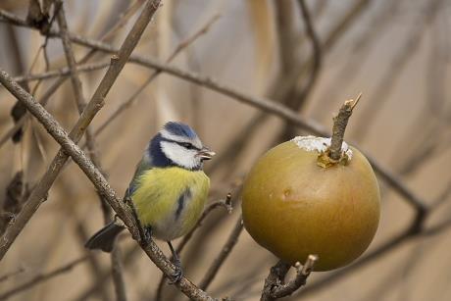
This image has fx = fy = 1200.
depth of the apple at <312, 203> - 55.9 centimeters.
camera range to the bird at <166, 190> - 76.4 centimeters.
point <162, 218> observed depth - 75.1 centimeters.
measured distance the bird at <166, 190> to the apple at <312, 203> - 22.0 centimeters.
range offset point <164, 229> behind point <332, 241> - 19.1 centimeters.
